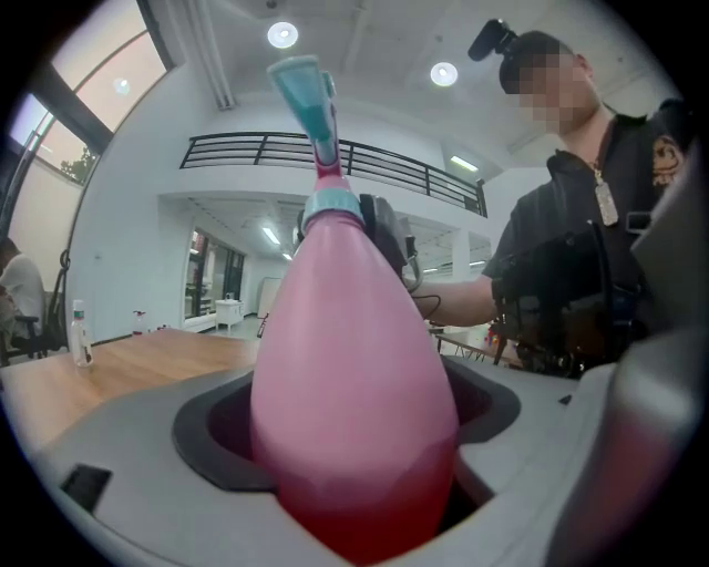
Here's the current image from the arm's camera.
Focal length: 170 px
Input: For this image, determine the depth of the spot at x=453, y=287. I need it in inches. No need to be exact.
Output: 12 inches.
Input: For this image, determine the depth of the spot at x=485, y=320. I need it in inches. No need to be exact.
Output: 11 inches.
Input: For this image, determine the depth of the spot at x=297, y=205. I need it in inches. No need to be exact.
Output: 96 inches.
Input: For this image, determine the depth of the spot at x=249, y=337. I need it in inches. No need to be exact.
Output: 124 inches.
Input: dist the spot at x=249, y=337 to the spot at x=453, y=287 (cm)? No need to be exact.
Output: 396 centimetres.
